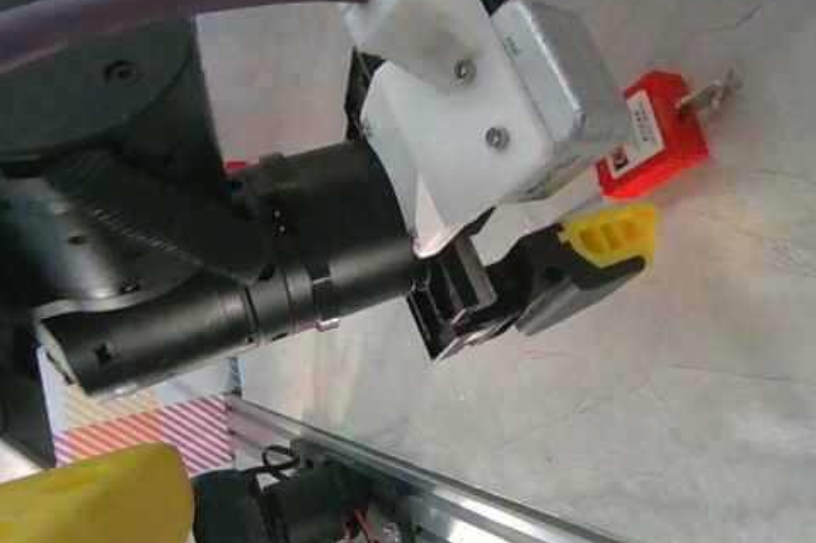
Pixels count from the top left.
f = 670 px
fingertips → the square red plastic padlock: 193 mm
